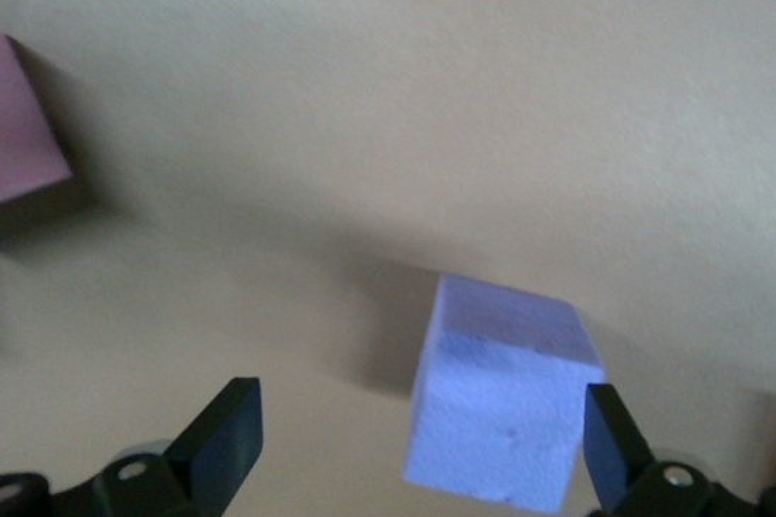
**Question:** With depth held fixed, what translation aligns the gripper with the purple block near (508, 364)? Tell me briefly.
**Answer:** 2.7 cm right and 0.7 cm up in the gripper's frame.

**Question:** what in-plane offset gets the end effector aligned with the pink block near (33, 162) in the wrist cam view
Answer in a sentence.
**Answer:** Slide 16.0 cm left and 7.4 cm up.

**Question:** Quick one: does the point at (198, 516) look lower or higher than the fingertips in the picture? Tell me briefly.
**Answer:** The point at (198, 516) is lower in the picture.

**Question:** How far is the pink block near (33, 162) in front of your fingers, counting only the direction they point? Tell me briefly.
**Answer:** About 6.0 cm, forward only.

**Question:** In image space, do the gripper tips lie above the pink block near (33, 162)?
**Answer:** No.

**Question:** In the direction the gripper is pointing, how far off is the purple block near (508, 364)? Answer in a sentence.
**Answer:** The purple block near (508, 364) is 2.0 cm ahead.

